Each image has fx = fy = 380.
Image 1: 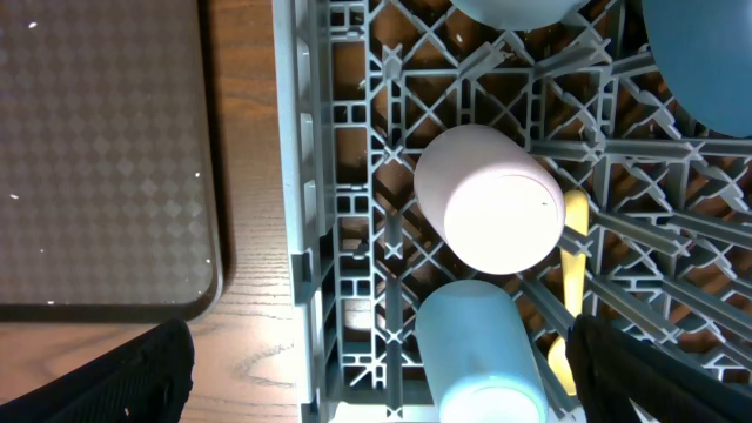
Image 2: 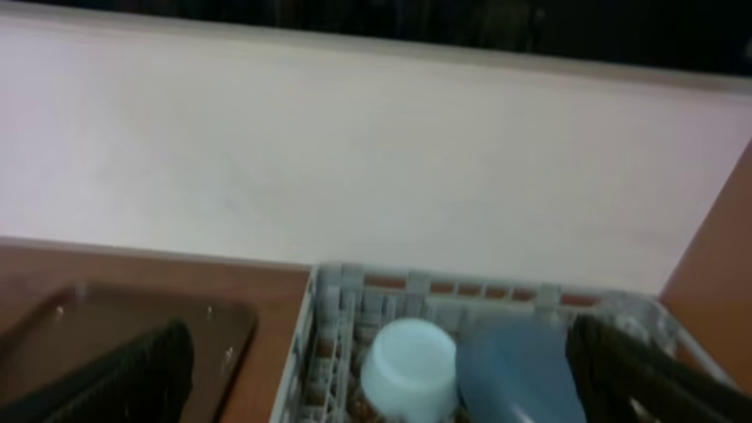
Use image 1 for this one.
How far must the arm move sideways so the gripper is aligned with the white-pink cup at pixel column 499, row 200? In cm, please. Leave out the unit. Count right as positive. 5.8
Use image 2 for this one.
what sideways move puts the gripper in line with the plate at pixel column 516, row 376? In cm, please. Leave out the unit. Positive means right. 14.0
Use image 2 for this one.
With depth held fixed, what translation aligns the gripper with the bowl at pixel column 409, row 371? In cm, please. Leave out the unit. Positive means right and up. [3.7, -24.7]
